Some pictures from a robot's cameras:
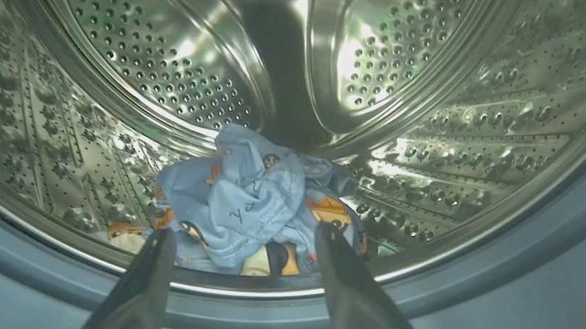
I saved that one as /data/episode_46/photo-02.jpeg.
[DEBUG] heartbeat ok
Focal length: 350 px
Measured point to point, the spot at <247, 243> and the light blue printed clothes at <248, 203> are 28 millimeters apart.
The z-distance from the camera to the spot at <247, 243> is 236 millimeters.
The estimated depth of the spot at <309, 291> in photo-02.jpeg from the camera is 221 millimeters.
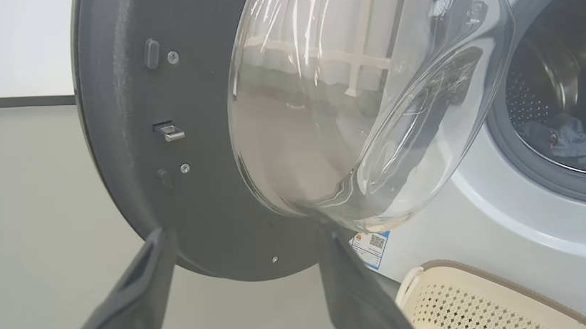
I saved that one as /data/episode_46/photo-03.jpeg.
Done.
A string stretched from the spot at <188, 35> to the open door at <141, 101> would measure 48 millimeters.
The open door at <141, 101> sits 200 millimeters from the camera.
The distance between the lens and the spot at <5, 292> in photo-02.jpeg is 146 millimeters.
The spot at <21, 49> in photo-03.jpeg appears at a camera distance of 1161 millimeters.
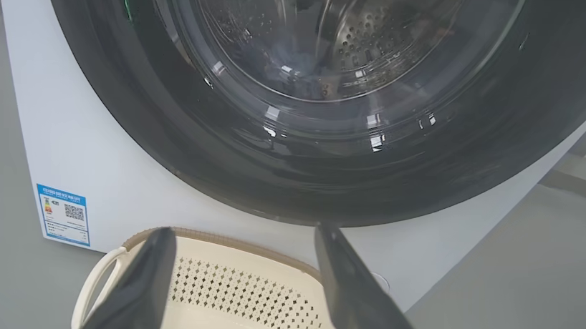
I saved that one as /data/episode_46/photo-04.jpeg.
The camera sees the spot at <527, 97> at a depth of 302 millimeters.
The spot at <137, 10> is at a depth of 271 millimeters.
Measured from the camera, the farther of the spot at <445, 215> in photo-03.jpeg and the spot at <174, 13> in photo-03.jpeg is the spot at <445, 215> in photo-03.jpeg.
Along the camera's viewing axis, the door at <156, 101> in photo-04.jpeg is 306 millimeters out.
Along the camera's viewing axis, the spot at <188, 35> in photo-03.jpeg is 205 millimeters out.
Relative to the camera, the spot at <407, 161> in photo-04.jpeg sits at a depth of 355 millimeters.
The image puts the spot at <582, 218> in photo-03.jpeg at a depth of 518 millimeters.
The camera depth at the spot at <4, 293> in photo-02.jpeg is 145 millimeters.
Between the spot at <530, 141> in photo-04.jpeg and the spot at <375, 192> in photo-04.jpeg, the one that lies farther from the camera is the spot at <375, 192> in photo-04.jpeg.
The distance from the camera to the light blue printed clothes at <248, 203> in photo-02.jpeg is 247 millimeters.
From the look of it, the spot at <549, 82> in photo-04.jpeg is 289 millimeters from the camera.
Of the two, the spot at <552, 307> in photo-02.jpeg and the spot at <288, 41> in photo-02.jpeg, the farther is the spot at <288, 41> in photo-02.jpeg.
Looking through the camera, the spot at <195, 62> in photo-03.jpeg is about 216 millimeters away.
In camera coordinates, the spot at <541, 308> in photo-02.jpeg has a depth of 143 millimeters.
